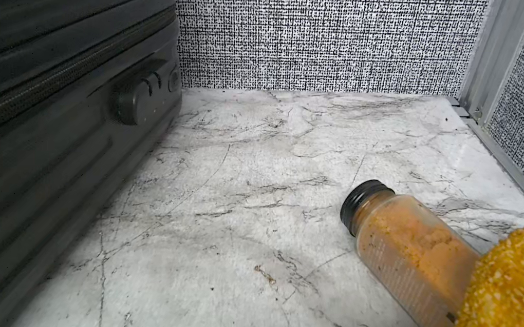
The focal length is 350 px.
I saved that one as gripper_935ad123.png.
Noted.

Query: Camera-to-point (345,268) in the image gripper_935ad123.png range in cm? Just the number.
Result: 24.1
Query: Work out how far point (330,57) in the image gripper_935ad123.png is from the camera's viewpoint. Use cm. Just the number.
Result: 46.7
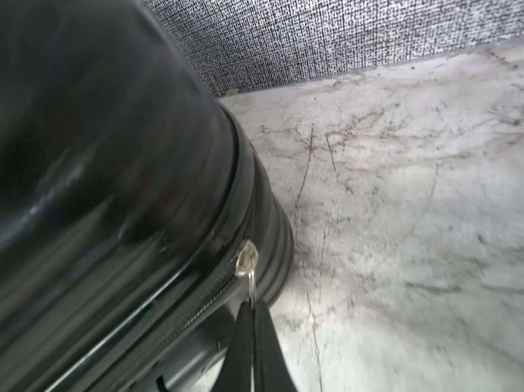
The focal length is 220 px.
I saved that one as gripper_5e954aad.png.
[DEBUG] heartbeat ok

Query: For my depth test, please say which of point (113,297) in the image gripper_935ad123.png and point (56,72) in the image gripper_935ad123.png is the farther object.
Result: point (113,297) in the image gripper_935ad123.png
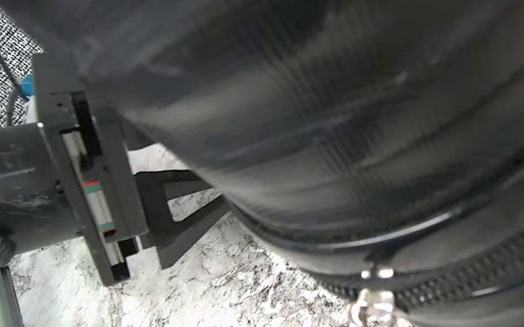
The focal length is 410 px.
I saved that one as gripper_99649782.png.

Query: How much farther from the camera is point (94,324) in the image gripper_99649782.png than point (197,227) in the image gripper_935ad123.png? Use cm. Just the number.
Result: 14.7
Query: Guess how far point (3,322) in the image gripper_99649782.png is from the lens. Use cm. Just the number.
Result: 55.6
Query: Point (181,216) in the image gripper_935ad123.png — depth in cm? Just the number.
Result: 28.1
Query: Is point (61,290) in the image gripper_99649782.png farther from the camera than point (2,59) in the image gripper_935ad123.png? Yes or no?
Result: yes
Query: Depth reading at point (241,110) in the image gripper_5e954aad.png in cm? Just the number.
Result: 34.3
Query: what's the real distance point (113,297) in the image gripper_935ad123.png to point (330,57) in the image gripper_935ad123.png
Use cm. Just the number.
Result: 37.5
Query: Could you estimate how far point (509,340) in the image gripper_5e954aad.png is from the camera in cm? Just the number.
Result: 13.3
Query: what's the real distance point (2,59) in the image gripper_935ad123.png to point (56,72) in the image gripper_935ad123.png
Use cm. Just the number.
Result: 3.2
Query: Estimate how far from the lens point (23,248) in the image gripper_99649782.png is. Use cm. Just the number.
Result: 21.1
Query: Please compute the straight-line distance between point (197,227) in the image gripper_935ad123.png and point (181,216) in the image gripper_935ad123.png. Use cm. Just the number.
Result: 1.9
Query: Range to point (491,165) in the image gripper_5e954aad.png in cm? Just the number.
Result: 17.4
